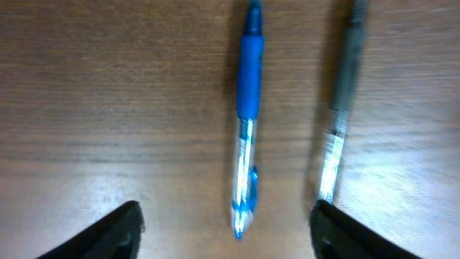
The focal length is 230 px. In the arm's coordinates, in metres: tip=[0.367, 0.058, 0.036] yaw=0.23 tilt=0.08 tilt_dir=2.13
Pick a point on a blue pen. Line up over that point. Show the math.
Blue pen: at (249, 72)
Where the gripper would land: (231, 156)
Offset right in the image ≈ 0.008 m
Offset up in the image ≈ 0.051 m
Image right, in the arm's axes = (cos(yaw), sin(yaw)) = (cos(0.23), sin(0.23)) = (0.974, 0.228)
Image up, in the arm's axes = (-sin(yaw), cos(yaw)) = (-0.228, 0.974)
Move = offset right × image right + offset up × image up = 0.008 × (0.974, 0.228) + 0.051 × (-0.228, 0.974) = (-0.004, 0.051) m
New position = tip + move = (0.367, 0.058) + (-0.004, 0.051) = (0.363, 0.109) m
Length of the move = √((-0.004)² + 0.051²) = 0.051 m
Lined up to begin with (within 0.02 m)? 0.051 ≥ 0.02, so no
